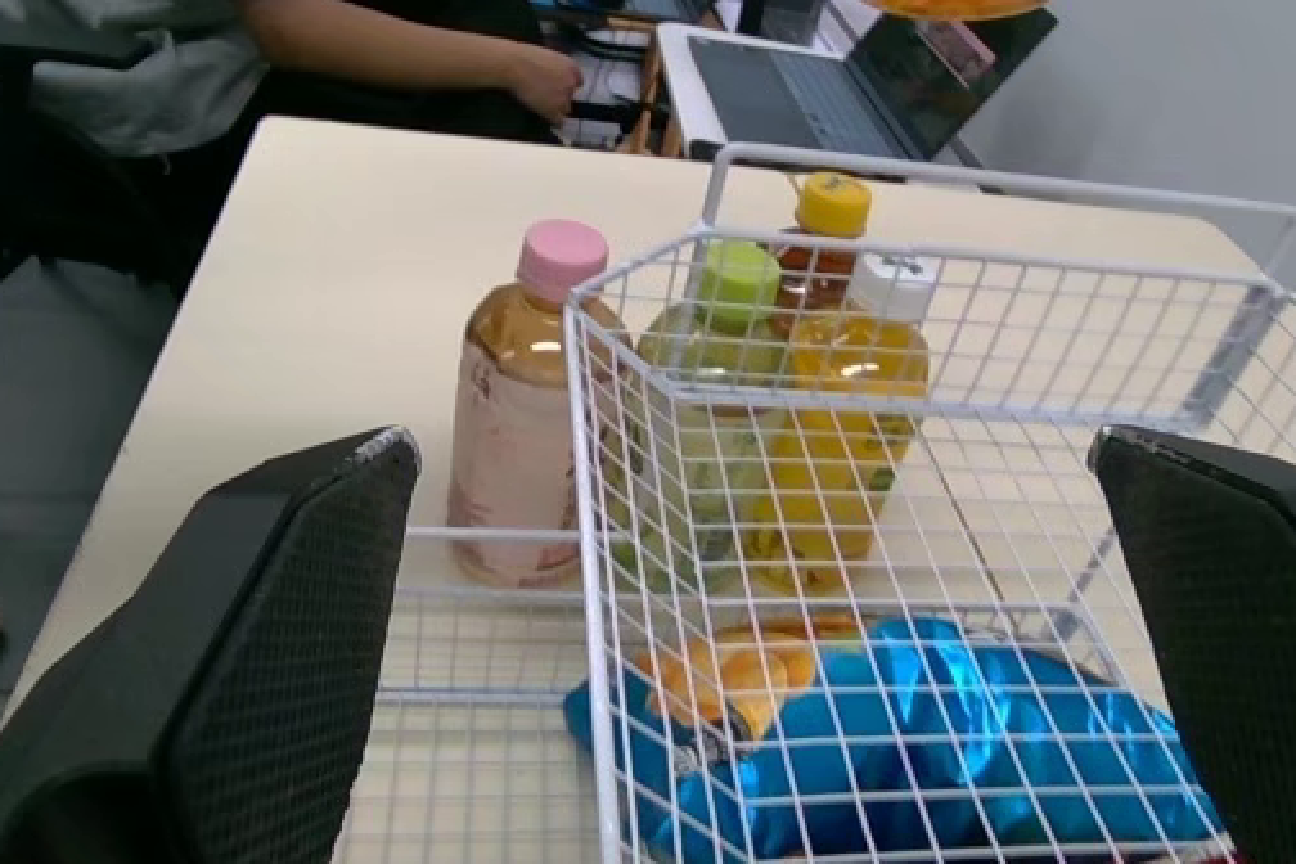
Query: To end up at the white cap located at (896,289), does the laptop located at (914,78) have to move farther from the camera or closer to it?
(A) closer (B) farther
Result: A
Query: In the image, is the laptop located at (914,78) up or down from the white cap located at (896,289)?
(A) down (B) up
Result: B
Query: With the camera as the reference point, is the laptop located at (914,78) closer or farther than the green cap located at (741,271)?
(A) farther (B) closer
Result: A
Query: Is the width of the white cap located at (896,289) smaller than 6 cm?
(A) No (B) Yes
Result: B
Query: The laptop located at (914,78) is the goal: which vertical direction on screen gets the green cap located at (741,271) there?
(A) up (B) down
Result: A
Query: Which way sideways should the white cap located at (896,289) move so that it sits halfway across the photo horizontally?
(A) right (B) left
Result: B
